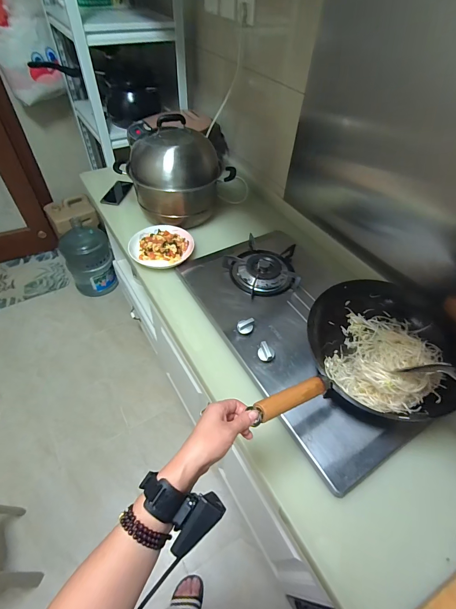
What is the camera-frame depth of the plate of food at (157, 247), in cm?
95.7
